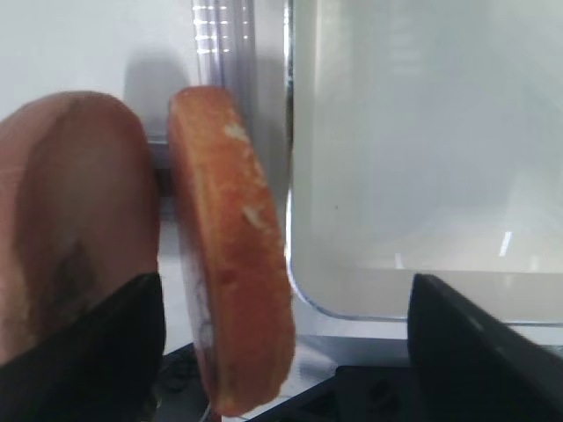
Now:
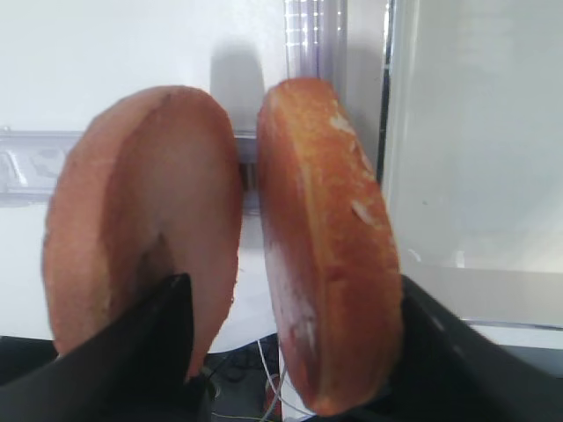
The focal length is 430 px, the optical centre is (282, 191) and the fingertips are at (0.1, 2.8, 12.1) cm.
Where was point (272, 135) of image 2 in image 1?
[173, 142]
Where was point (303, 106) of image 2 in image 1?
[199, 114]
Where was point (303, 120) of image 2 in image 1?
[197, 128]
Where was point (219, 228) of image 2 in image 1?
[136, 234]
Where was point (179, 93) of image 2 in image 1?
[88, 99]
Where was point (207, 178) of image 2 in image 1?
[121, 185]
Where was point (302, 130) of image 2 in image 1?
[196, 138]
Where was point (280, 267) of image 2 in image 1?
[190, 272]
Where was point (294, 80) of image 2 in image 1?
[194, 88]
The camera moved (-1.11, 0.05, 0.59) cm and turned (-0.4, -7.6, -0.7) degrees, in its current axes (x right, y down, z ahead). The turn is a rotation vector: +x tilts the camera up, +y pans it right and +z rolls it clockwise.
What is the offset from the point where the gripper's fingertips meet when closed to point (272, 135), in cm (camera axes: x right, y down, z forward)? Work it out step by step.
Same point in image 1: (173, 142)
Lens distortion: small
With the camera's turn undone = (173, 142) rotated by (0.4, 7.6, 0.7) degrees = (233, 139)
Disparity in x = 233 - 272 = -39 px
Pixels from centre = 233 - 282 = -49 px
Depth = (focal length × move right - pixels from centre × move ahead) / disparity = (430 × (-1.11) - (-49) × 0.59) / (-39) = (-477.3 - (-28.91)) / (-39) = -448.39 / (-39) = 11.5 cm
Right of the camera = (x - centre x) × depth / focal length = (272 - 282) × 11.5 / 430 = -0.3 cm
Down from the camera = (y - centre y) × depth / focal length = (135 - 191) × 11.5 / 430 = -1.5 cm
Offset = (right, down, depth) - fingertips = (-0.3, -1.5, 11.5) - (0.1, 2.8, 12.1) = (-0.4, -4.3, -0.6) cm
Between the fingers? no
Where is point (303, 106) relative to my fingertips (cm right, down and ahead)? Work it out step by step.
Same point in image 1: (199, 114)
Lens distortion: small
With the camera's turn undone = (199, 114) rotated by (0.4, 7.6, 0.7) degrees = (258, 112)
Disparity in x = 258 - 303 = -45 px
Pixels from centre = 258 - 282 = -24 px
Depth = (focal length × move right - pixels from centre × move ahead) / disparity = (430 × (-1.11) - (-24) × 0.59) / (-45) = (-477.3 - (-14.16)) / (-45) = -463.14 / (-45) = 10.3 cm
Right of the camera = (x - centre x) × depth / focal length = (303 - 282) × 10.3 / 430 = 0.5 cm
Down from the camera = (y - centre y) × depth / focal length = (106 - 191) × 10.3 / 430 = -2.0 cm
Offset = (right, down, depth) - fingertips = (0.5, -2.0, 10.3) - (0.1, 2.8, 12.1) = (0.4, -4.8, -1.8) cm
Between the fingers? no
